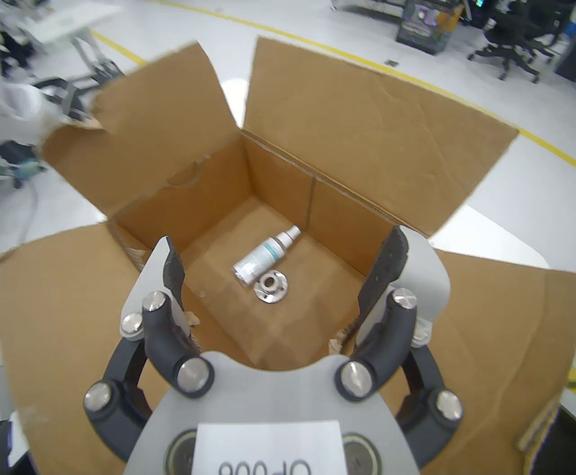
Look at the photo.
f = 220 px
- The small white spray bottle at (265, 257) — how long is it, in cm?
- About 13.7 cm
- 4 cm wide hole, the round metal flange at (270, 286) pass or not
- No
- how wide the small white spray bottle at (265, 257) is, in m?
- About 0.041 m
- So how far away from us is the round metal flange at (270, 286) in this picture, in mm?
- About 361 mm
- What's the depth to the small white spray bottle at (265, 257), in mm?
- About 360 mm
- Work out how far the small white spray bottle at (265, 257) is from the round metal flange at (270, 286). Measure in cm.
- About 4.9 cm
